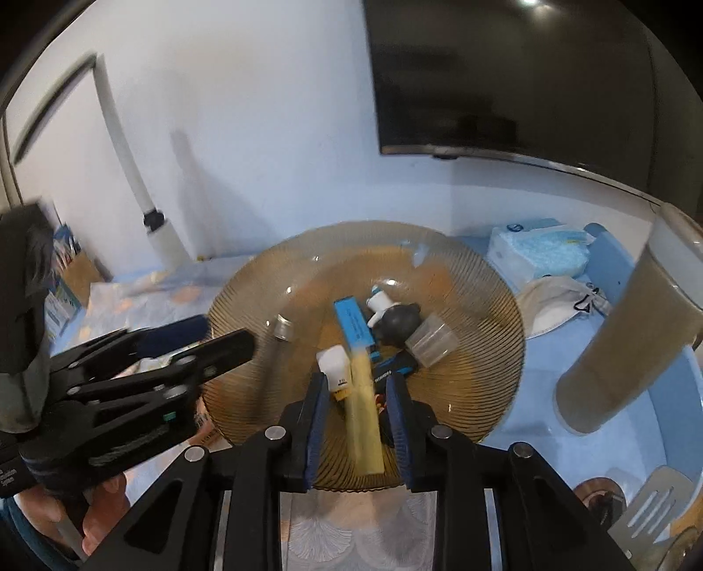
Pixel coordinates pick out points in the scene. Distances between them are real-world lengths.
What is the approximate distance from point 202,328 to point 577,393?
30.3cm

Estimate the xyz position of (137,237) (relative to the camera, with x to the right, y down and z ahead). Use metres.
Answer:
(-0.441, -0.149, 0.406)

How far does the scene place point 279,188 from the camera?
0.354 m

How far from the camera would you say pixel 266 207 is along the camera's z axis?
1.235 feet

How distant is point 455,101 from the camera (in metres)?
0.175

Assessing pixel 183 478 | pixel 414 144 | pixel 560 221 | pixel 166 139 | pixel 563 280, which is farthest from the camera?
pixel 560 221

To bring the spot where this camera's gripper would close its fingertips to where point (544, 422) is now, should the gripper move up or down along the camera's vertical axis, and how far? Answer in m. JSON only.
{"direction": "down", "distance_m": 0.067}

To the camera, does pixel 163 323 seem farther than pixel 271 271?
Yes

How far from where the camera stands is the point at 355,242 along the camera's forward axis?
30.0cm

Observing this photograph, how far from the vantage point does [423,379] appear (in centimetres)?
23.8

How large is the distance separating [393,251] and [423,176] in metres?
0.131

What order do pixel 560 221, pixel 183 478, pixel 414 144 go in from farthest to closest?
pixel 560 221 → pixel 414 144 → pixel 183 478

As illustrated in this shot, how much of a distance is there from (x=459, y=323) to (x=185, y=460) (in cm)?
25.0

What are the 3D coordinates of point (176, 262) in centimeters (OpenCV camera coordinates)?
(-27.9, -7.5, 35.5)

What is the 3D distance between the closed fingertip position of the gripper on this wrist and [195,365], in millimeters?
78

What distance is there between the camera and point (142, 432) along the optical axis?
0.065 metres

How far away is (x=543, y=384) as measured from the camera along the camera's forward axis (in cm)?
21.6

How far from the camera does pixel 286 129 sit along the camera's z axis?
29.0cm

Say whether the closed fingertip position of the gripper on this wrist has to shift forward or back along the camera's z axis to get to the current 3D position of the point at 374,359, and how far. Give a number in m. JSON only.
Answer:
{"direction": "forward", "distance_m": 0.115}

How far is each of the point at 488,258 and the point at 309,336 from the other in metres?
0.268

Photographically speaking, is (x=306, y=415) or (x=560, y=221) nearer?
(x=306, y=415)

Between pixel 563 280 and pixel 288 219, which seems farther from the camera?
pixel 288 219

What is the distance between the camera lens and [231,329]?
0.241 meters

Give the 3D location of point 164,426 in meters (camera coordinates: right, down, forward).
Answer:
(-0.067, 0.041, 0.072)

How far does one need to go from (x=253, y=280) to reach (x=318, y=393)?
203 millimetres

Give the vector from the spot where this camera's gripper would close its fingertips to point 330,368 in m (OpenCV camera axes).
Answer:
(-0.021, 0.013, 0.096)

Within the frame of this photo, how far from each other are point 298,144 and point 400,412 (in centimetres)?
34.7
